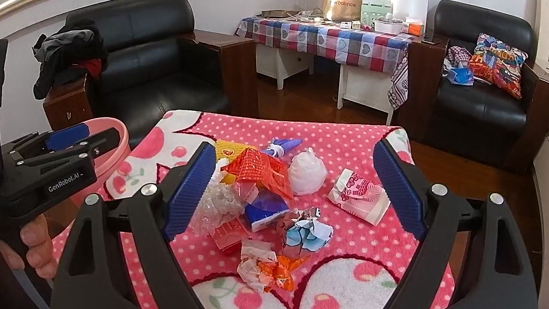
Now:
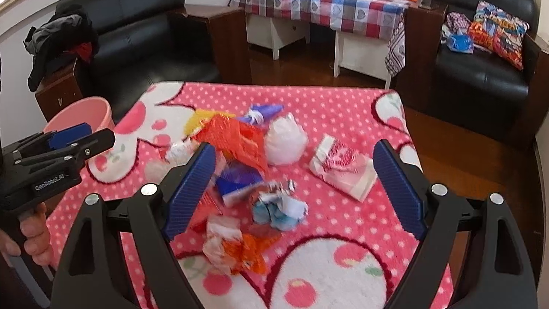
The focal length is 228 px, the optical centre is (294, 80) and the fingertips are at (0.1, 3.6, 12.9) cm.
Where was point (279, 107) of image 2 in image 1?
[298, 141]
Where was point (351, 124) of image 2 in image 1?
[364, 158]
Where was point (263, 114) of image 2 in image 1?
[283, 147]
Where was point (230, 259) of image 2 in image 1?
[265, 278]
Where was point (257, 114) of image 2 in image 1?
[278, 148]
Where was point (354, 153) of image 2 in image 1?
[369, 184]
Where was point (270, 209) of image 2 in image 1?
[302, 233]
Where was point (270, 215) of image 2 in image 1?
[302, 238]
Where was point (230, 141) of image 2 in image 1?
[263, 173]
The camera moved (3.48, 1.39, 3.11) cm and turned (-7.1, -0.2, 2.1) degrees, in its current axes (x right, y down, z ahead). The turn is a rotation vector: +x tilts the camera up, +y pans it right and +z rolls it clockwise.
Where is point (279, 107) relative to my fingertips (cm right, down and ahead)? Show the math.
In image 1: (298, 141)
Lens distortion: small
Corrected for the turn = (298, 141) rotated by (7.1, 0.2, -2.1) degrees = (300, 111)
Shift in x = 300 − 279 = 21 px
Pixels from centre = 300 − 294 = 6 px
Depth = (focal length × move right − pixels from centre × move ahead) ÷ shift = (228 × 3.48 − 6 × 3.11) ÷ 21 = (793.44 − 18.66) ÷ 21 = 774.78 ÷ 21 = 36.9 cm
Right of the camera = (x − centre x) × depth ÷ focal length = (279 − 294) × 36.9 ÷ 228 = -2.4 cm
Down from the camera = (y − centre y) × depth ÷ focal length = (107 − 80) × 36.9 ÷ 228 = 4.4 cm
Offset = (right, down, depth) − fingertips = (-2.4, 4.4, 36.9) − (0.1, 3.6, 12.9) = (-2.5, 0.8, 24.0) cm
Between the fingers? no
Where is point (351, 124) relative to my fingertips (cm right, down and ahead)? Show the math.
In image 1: (364, 158)
Lens distortion: too large to triangulate
Estimated depth ≈ 34.1 cm
Right of the camera ≈ 8.9 cm
Down from the camera ≈ 6.8 cm
Offset = (right, down, depth) − fingertips = (8.9, 6.8, 34.1) − (0.1, 3.6, 12.9) = (8.8, 3.2, 21.2) cm
Between the fingers? no
